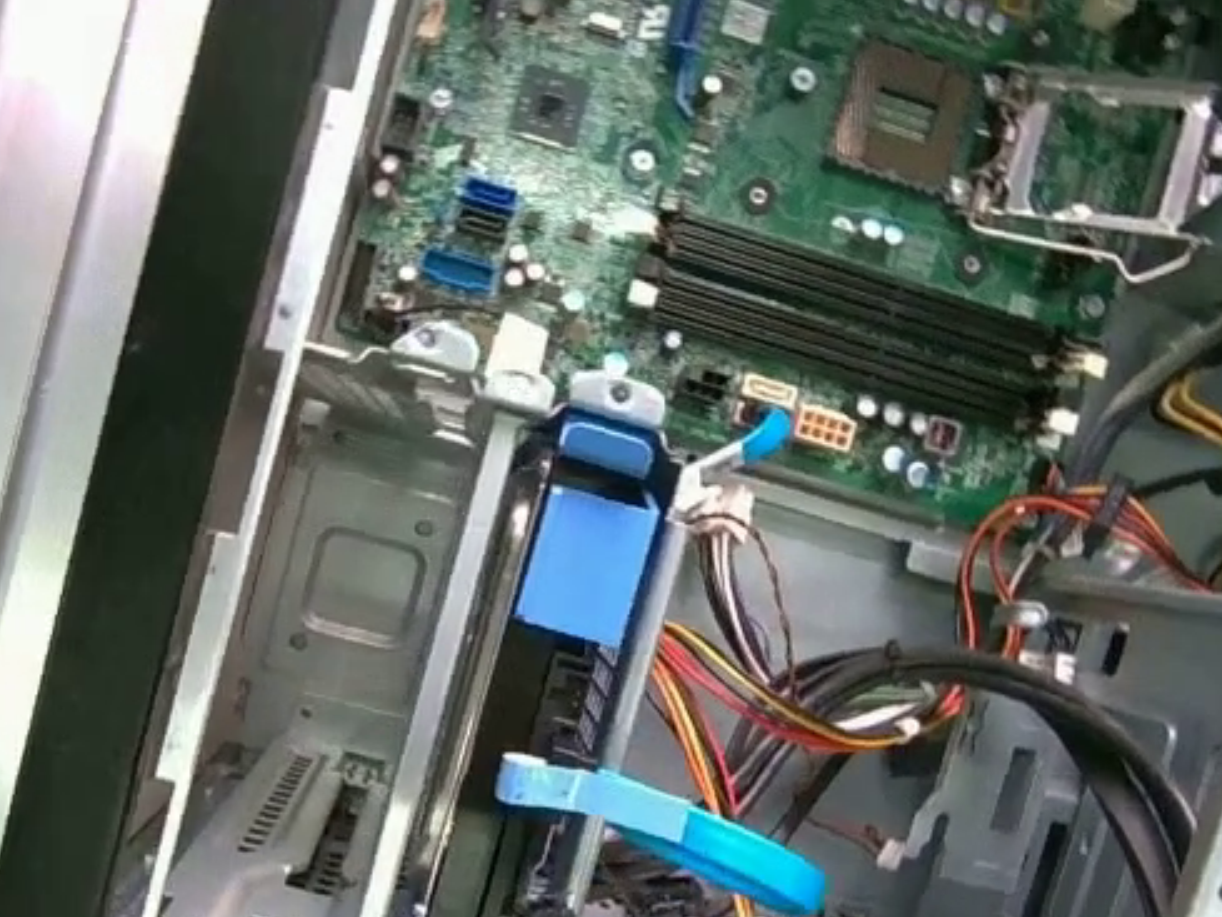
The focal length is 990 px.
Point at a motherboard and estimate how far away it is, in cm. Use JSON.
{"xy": [715, 176], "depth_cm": 31.9}
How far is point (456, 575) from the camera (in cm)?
18.7
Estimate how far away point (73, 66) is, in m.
0.32
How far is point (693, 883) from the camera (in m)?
0.29
